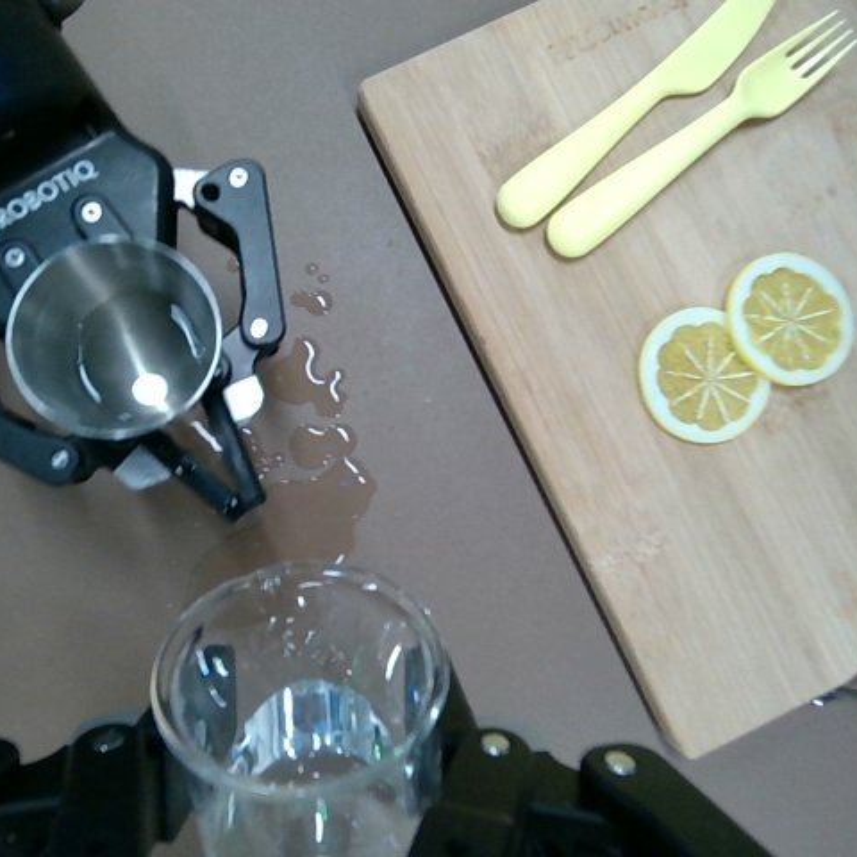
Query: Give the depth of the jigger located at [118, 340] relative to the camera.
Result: approx. 177 mm
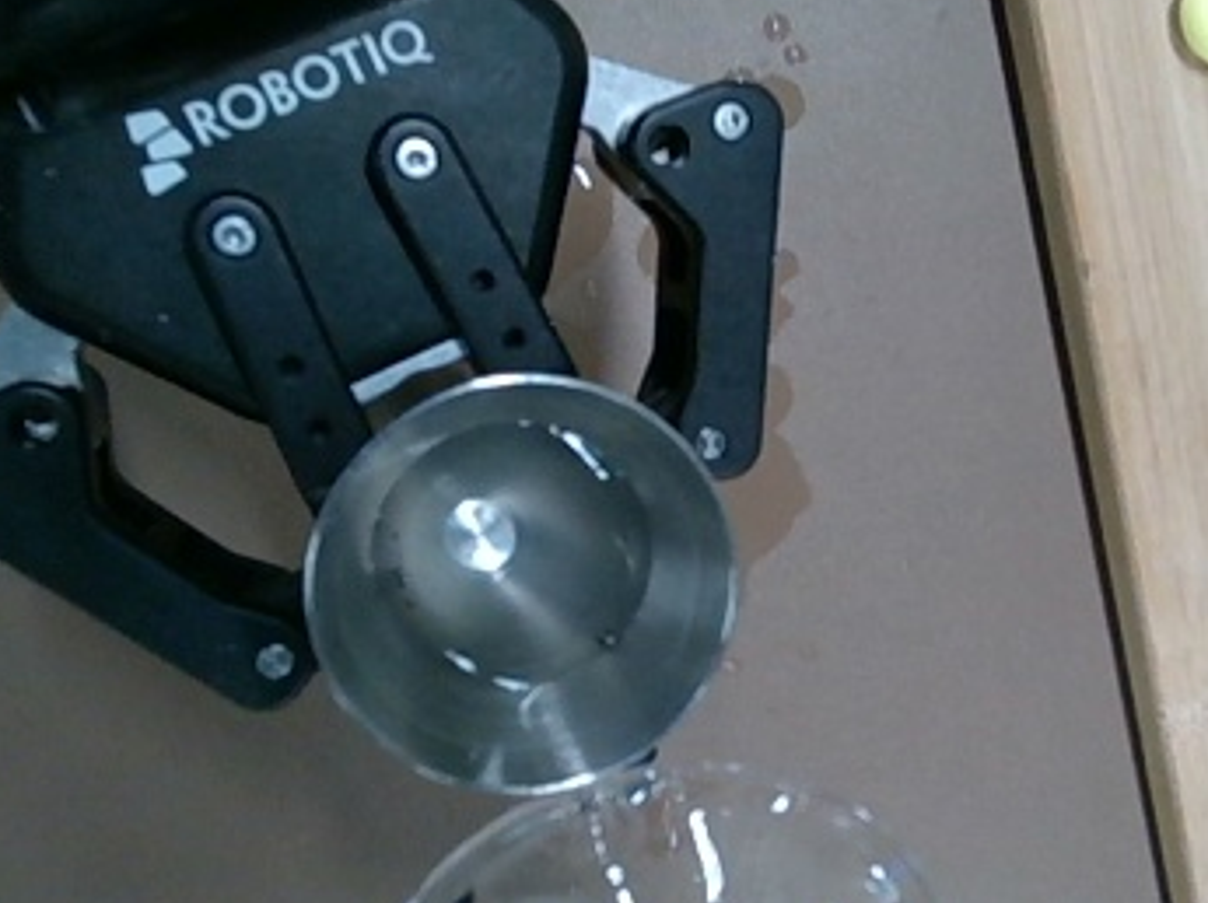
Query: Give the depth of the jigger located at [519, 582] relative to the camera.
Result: approx. 147 mm
